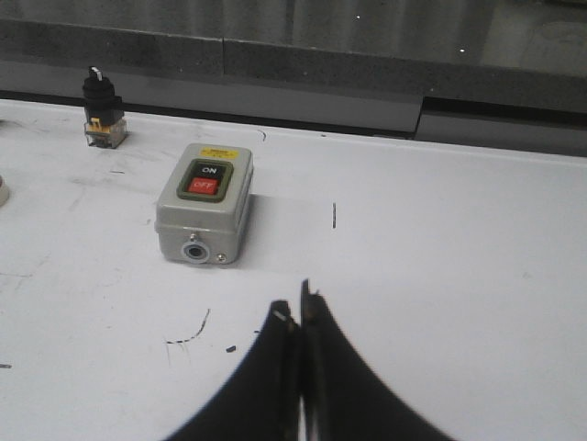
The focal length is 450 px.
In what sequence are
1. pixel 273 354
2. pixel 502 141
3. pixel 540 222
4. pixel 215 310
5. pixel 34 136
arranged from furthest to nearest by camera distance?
pixel 502 141
pixel 34 136
pixel 540 222
pixel 215 310
pixel 273 354

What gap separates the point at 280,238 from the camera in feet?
1.201

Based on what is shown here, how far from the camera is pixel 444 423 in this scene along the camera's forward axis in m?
0.249

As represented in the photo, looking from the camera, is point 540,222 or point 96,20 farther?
point 96,20

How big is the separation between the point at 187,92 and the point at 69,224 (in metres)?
0.224

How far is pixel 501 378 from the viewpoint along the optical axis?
27.5 cm

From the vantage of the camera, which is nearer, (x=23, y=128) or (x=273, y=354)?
(x=273, y=354)

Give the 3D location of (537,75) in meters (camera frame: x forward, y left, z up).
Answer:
(0.460, -0.250, 0.135)

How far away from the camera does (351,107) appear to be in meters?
0.516

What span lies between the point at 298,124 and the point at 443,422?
0.365 metres

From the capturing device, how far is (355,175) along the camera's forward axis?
0.454m

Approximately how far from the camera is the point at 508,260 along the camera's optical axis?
14.36 inches

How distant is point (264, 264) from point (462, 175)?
0.816 ft

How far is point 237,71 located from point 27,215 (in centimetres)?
24.8

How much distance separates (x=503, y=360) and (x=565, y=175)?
0.287m

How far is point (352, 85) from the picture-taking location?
48.4 centimetres

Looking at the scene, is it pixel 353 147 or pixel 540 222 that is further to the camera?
pixel 353 147

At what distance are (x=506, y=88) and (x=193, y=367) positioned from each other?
409 millimetres

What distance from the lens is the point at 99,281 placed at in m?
0.313

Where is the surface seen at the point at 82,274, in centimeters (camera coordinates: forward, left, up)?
(31.8, 14.6, -4.5)

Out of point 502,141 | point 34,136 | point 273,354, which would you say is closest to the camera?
point 273,354

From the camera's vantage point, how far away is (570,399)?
0.873 ft

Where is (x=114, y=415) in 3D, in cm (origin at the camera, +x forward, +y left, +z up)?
(23.8, 9.2, -10.7)
